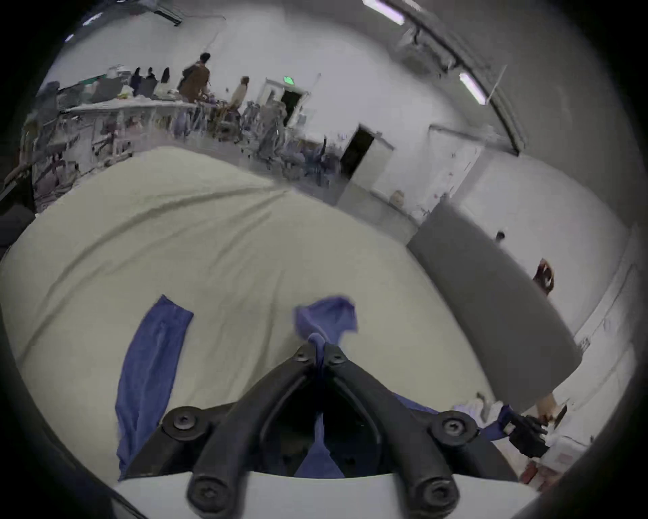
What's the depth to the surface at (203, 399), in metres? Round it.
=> 0.22 metres
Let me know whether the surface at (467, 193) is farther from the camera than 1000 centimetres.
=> No
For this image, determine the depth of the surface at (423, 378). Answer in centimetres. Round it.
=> 49 centimetres
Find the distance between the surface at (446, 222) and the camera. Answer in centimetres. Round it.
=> 122 centimetres
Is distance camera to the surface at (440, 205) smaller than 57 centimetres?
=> No
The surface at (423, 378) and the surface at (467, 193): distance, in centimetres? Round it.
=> 811 centimetres
